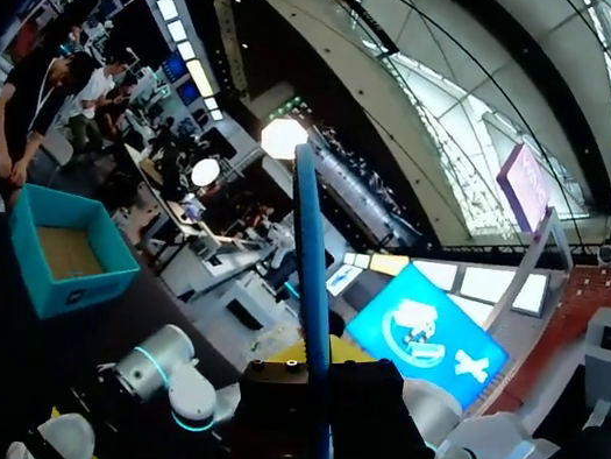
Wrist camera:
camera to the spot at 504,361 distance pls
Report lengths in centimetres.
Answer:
103.3 centimetres
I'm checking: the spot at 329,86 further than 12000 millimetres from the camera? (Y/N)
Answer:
N
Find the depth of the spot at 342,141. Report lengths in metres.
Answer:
5.919 metres
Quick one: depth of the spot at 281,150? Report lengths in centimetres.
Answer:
468.5 centimetres
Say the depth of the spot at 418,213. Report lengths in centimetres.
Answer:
614.0 centimetres
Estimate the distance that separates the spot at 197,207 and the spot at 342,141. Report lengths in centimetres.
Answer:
446.4 centimetres
